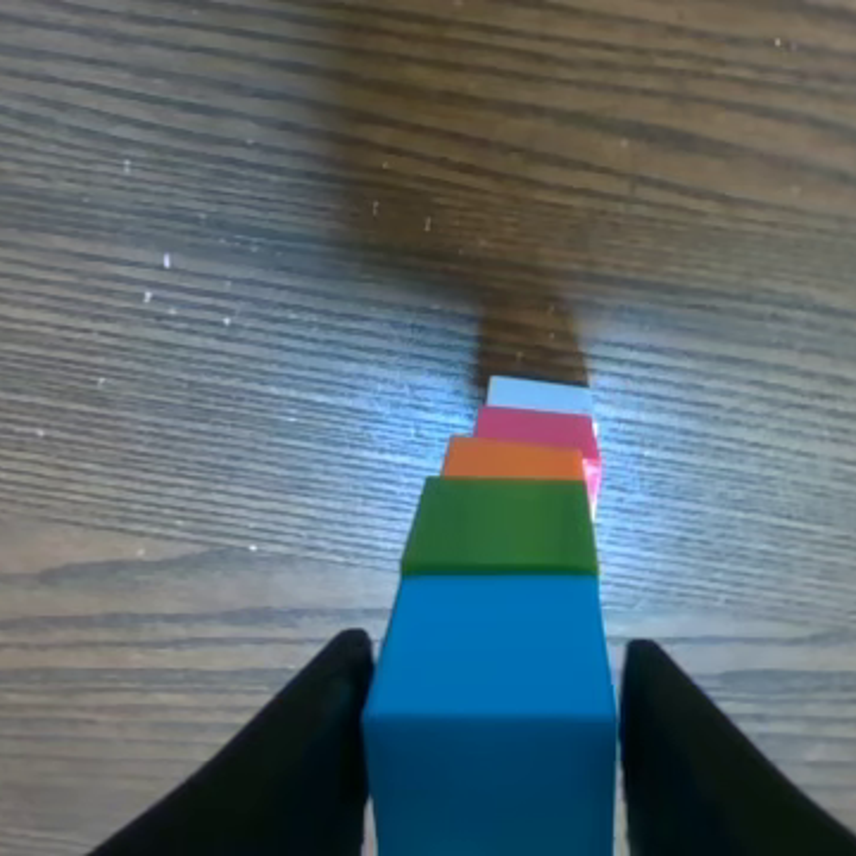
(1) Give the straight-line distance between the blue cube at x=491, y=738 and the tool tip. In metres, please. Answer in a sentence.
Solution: The Euclidean distance from the gripper fingertips to the blue cube at x=491, y=738 is 0.016 m.
